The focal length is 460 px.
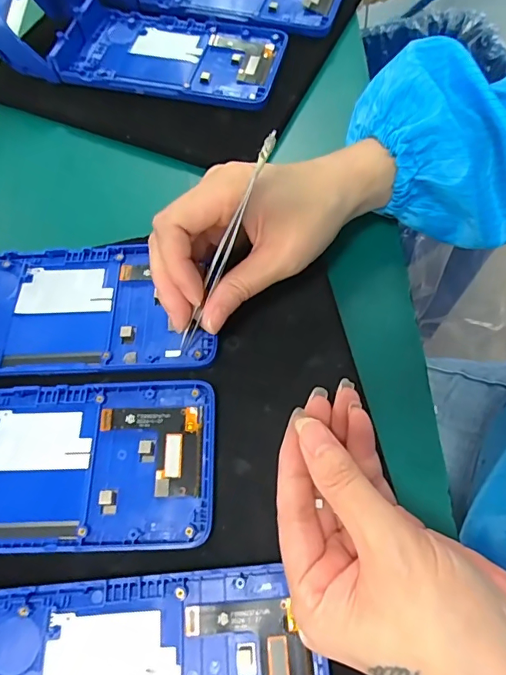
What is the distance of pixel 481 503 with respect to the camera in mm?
287

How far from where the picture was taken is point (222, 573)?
0.683 ft

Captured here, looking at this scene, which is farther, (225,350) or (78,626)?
(225,350)

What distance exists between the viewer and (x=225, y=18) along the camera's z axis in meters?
0.370

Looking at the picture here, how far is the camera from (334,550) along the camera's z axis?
0.608ft

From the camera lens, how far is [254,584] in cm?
20.5

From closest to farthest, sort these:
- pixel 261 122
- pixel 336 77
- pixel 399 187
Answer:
pixel 399 187
pixel 261 122
pixel 336 77

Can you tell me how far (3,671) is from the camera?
0.203 meters

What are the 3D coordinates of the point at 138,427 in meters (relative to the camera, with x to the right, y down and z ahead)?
(-0.058, 0.045, 0.237)

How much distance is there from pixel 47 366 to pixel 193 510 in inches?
4.49

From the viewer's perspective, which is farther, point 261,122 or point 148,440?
point 261,122

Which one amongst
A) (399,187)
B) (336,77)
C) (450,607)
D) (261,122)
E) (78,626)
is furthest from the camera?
(336,77)

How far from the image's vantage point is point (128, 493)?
0.230 m

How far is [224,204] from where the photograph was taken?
0.701 ft

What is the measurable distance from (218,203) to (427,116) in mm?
126

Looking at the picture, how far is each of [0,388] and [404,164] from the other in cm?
25.1

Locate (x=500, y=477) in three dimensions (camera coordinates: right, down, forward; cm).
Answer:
(15.1, 8.5, 27.6)

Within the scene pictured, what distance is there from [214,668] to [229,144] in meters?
0.302

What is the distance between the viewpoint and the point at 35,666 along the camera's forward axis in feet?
0.660

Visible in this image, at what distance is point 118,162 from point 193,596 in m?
0.293

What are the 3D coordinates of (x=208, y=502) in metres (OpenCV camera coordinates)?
(-0.021, 0.079, 0.223)

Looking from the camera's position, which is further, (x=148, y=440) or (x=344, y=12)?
(x=344, y=12)
